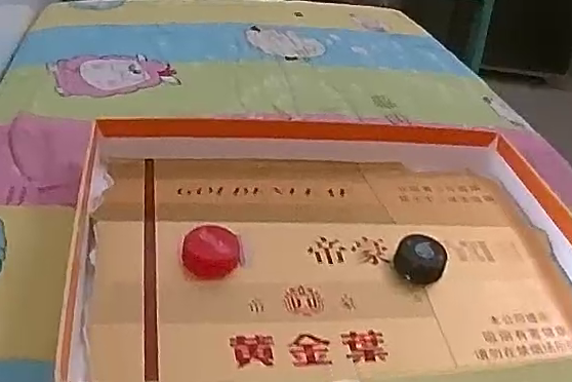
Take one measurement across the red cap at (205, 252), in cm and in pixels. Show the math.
Physical size ≈ 3.2 cm
Edges: (180, 252), (243, 252)
Size in the image = 243 - 180 = 63 px
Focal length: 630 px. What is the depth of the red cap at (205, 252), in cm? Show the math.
Distance from the camera = focal length · physical size / size in the image = 630 · 3.2 / 63 = 32.0 cm
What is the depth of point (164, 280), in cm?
32.5
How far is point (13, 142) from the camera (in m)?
0.446
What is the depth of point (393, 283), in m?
0.336
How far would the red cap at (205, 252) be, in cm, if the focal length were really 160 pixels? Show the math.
Distance from the camera = focal length · physical size / size in the image = 160 · 3.2 / 63 = 8.1 cm
